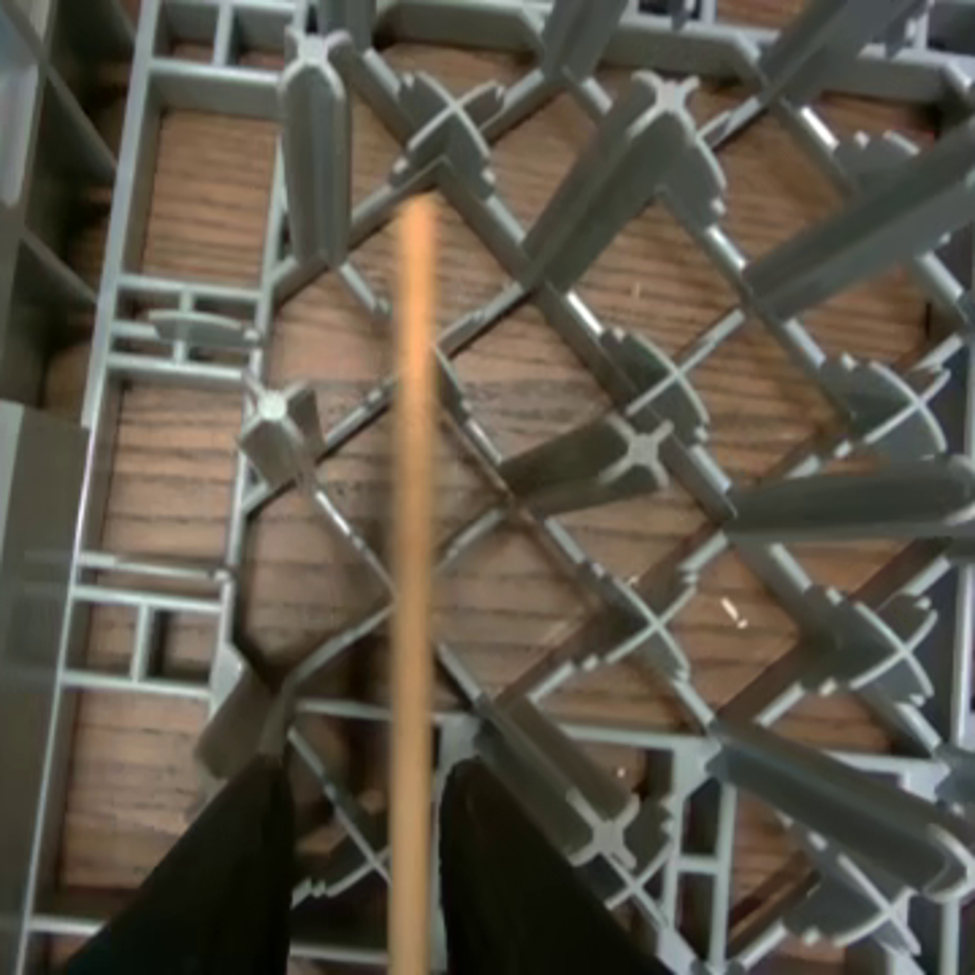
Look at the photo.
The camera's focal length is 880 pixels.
**how far do I still have to push forward to be even with the grey rack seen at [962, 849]
(in centimetres) Answer in JSON.**
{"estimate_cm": 1.6}

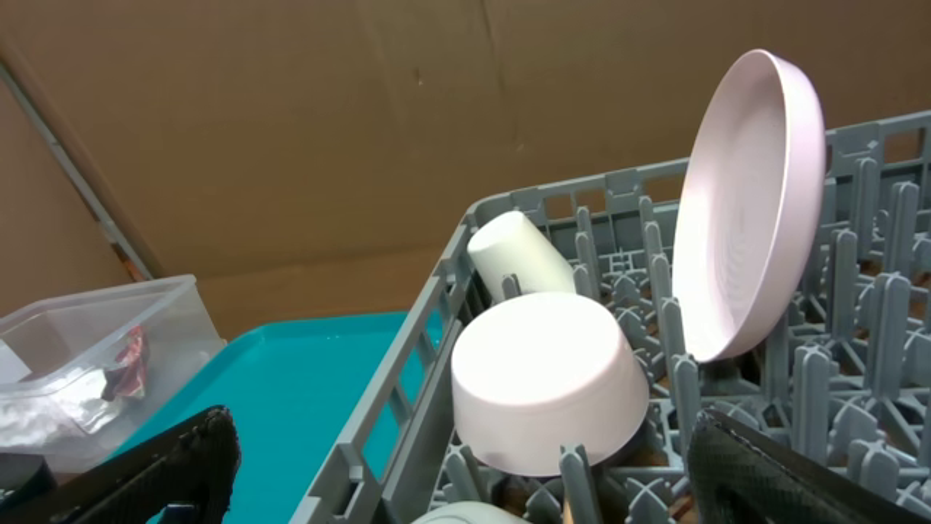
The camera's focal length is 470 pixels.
**how far do I still have to push forward to be even with the grey dish rack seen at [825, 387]
(in centimetres) Answer in JSON.**
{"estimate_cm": 9.4}

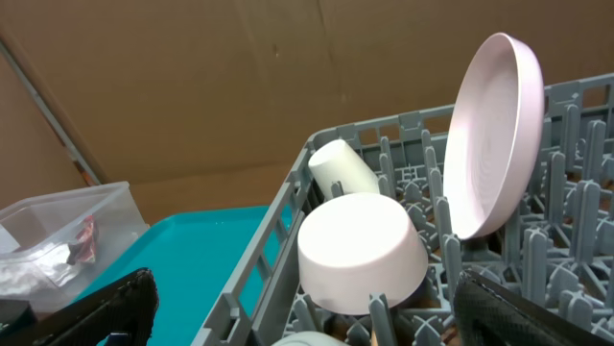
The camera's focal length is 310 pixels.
**how far do I still have to push forward to be even with the grey dish rack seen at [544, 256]
(in centimetres) Answer in JSON.**
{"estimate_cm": 9.4}

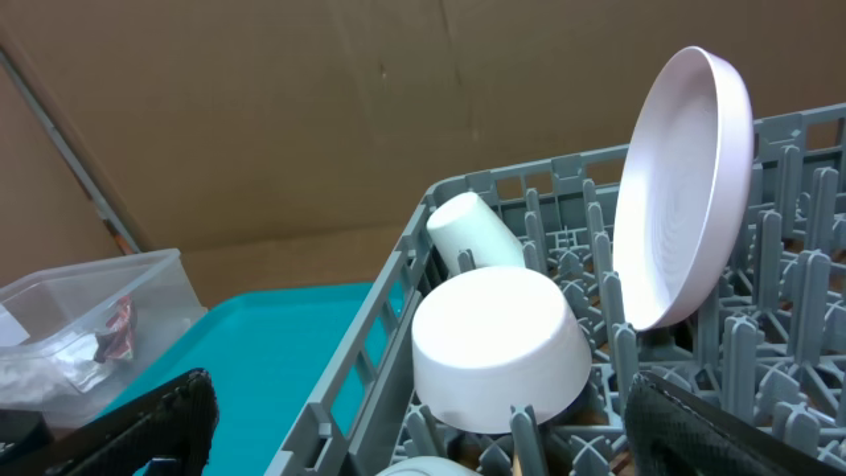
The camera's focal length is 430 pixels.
**how far do I still have to push forward to be even with the grey dish rack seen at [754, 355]
(in centimetres) Answer in JSON.**
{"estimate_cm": 9.2}

